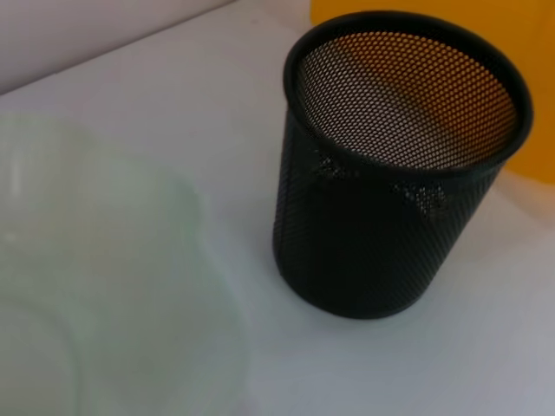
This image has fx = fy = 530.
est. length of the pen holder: 0.125m.
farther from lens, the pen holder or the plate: The plate.
